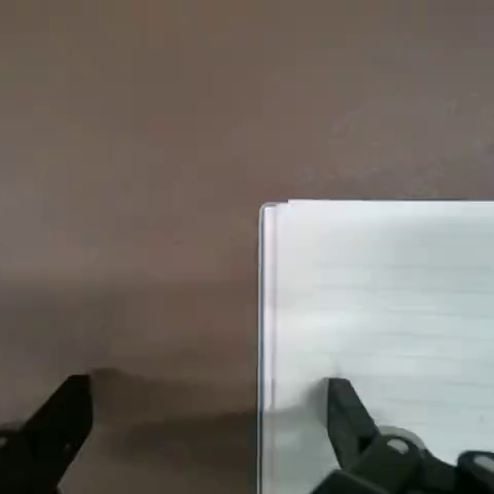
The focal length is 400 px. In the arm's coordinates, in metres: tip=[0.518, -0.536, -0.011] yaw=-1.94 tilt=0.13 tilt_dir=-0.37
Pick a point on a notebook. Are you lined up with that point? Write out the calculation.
Notebook: at (421, 301)
Spot straight below the gripper: (211, 382)
Error right in the picture ~ 0.077 m
Error up in the picture ~ 0.033 m
Picture right, in the arm's axes = (cos(yaw), sin(yaw)) = (cos(-1.94), sin(-1.94)) = (-0.361, -0.933)
Picture up, in the arm's axes = (-sin(yaw), cos(yaw)) = (0.933, -0.361)
Move = error right * picture right + error up * picture up = 0.077 * (-0.361, -0.933) + 0.033 * (0.933, -0.361) = (0.003, -0.084) m
Target = tip + move = (0.518, -0.536) + (0.003, -0.084) = (0.521, -0.620) m
Length of the move = sqrt(0.003**2 + (-0.084)**2) = 0.084 m
Lined up (within 0.02 m)? 0.084 >= 0.02, so no
